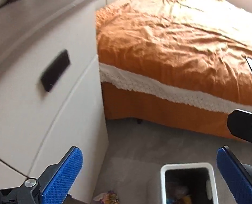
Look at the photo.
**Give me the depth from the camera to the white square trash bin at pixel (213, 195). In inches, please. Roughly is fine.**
18 in

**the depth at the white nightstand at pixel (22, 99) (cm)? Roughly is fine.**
19 cm

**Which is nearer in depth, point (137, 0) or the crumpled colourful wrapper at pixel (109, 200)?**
the crumpled colourful wrapper at pixel (109, 200)

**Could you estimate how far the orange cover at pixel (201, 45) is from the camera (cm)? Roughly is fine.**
67 cm

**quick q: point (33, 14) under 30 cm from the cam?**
yes

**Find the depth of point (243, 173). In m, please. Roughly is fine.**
0.07 m

